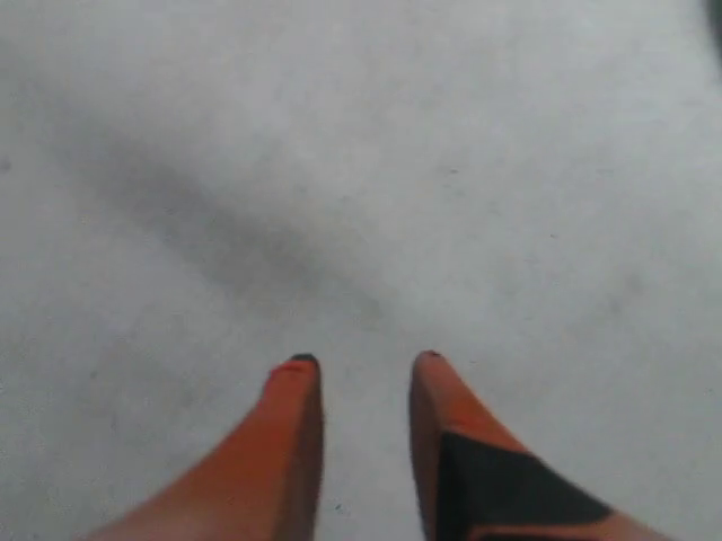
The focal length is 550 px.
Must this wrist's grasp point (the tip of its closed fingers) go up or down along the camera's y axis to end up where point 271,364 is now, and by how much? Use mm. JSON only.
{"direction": "down", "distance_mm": 25}

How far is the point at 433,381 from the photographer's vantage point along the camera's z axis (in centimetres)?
10.0

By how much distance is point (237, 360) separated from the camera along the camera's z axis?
264mm

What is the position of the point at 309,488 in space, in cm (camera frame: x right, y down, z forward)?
(-0.9, 4.4, 10.0)

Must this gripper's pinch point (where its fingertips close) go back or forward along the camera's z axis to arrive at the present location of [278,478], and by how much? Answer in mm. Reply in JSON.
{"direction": "back", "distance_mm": 48}

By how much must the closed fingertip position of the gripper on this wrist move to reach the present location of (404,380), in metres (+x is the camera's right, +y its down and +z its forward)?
(0.019, 0.031, 0.138)

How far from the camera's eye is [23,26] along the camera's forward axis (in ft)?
0.745

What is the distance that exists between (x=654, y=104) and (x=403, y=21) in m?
0.100

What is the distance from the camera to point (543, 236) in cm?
23.1

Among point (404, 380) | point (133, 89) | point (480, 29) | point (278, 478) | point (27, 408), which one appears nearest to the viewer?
point (278, 478)

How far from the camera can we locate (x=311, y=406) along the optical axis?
0.324 ft

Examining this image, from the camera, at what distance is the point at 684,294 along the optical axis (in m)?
0.231

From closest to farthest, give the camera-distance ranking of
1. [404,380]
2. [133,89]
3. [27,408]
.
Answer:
[133,89], [404,380], [27,408]

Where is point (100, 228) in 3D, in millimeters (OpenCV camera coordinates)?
(-116, -8, 251)

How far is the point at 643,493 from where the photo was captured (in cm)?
26.0

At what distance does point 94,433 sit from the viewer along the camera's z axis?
0.286 metres

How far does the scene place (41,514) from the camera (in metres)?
0.308

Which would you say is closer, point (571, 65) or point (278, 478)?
point (278, 478)

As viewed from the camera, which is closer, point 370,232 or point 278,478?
point 278,478

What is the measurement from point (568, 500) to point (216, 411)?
0.234m

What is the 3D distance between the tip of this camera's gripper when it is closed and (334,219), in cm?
12.7

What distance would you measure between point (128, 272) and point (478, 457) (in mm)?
218

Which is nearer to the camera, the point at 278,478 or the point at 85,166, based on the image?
the point at 278,478

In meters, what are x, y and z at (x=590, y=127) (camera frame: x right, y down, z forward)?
(0.090, -0.045, 0.216)

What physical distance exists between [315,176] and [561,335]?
0.126 metres

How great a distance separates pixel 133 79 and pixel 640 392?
9.98 inches

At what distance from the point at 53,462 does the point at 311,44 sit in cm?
25.2
